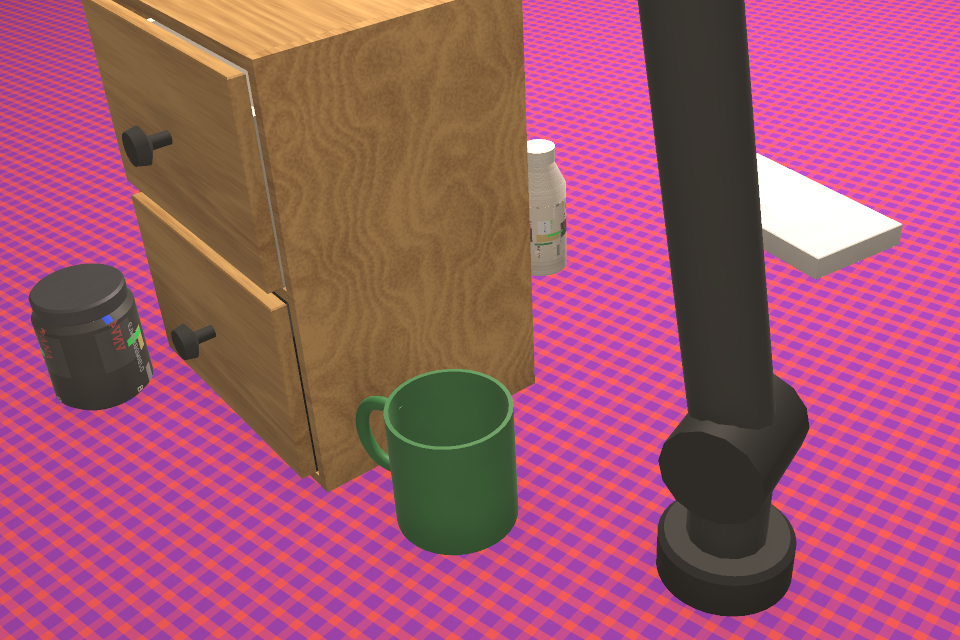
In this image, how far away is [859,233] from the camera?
3.372ft

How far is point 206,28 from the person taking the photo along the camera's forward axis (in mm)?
677

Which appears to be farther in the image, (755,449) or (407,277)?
(407,277)

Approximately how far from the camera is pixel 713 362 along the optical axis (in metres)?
0.612

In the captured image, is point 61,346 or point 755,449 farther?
point 61,346

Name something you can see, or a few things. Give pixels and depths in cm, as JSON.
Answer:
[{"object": "box", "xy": [817, 223], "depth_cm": 104.7}, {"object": "bottle", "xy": [546, 209], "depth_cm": 100.1}]

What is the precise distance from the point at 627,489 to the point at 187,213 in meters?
0.367

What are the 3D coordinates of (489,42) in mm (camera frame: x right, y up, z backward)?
(6, 181, -726)

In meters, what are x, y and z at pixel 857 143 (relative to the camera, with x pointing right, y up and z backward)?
(0.419, 0.196, -1.237)

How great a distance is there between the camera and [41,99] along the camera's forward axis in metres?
1.480

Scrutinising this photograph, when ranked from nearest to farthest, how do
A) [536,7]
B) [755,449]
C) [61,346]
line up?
[755,449]
[61,346]
[536,7]

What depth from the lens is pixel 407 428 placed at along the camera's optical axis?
2.533 ft

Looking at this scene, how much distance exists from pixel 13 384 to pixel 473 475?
453 millimetres

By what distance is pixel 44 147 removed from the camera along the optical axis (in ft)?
4.424

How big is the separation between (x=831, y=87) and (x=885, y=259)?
1.363 ft

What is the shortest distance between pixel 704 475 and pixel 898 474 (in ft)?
0.733

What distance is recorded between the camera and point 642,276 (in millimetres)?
1029

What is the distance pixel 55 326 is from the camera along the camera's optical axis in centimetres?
85.8
